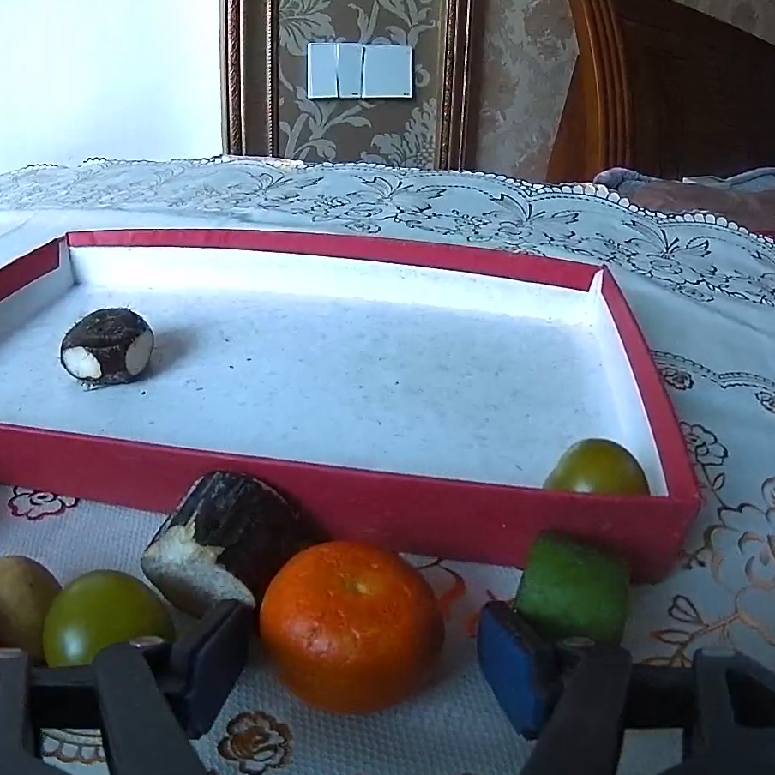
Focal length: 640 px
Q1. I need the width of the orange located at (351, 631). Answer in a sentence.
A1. The span of the orange located at (351, 631) from edge to edge is 1.6 inches.

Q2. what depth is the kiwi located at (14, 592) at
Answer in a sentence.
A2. In this image, the depth of the kiwi located at (14, 592) is roughly 5.7 inches.

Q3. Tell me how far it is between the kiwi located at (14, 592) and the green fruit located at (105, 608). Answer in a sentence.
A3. The green fruit located at (105, 608) lies at a distance from the kiwi located at (14, 592) of about 1.2 inches.

